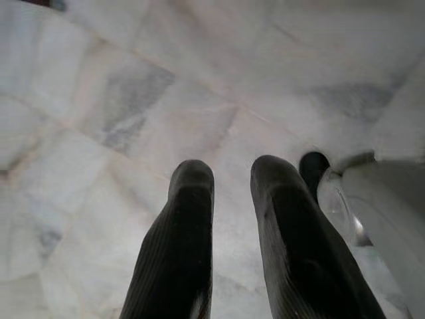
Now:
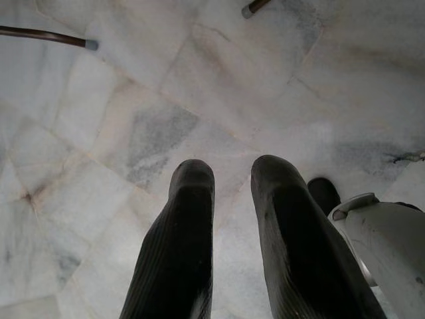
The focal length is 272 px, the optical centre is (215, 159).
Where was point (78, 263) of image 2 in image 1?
[59, 237]
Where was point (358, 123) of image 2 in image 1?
[336, 66]
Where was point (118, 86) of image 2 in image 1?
[89, 47]
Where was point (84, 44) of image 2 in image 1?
[48, 3]
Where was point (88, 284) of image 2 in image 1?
[71, 258]
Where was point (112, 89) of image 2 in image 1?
[83, 51]
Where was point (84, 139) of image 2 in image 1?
[58, 107]
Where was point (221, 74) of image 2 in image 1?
[195, 26]
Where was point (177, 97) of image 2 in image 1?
[151, 54]
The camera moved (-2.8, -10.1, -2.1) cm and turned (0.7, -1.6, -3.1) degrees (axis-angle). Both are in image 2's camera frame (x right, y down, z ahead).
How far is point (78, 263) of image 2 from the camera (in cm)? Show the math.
In image 1: (59, 237)
Lens distortion: small
Without the rotation = (59, 237) rotated by (-0.7, 1.6, 3.1) degrees = (64, 231)
Parallax in y = 231 − 263 = -32 px
Pixels from centre = 231 − 159 = 72 px
Depth = (focal length × move down − pixels from centre × move ahead) / parallax = (272 × (-10.1) − 72 × (-2.1)) / (-32) = (-2747.2 − (-151.2)) / (-32) = -2596 / (-32) = 81.1 cm
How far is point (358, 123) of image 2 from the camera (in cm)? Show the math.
In image 1: (336, 66)
Lens distortion: small
Without the rotation = (336, 66) rotated by (-0.7, 1.6, 3.1) degrees = (350, 75)
Parallax in y = 75 − 123 = -48 px
Pixels from centre = 75 − 159 = -84 px
Depth = (focal length × move down − pixels from centre × move ahead) / parallax = (272 × (-10.1) − (-84) × (-2.1)) / (-48) = (-2747.2 − 176.4) / (-48) = -2923.6 / (-48) = 60.9 cm
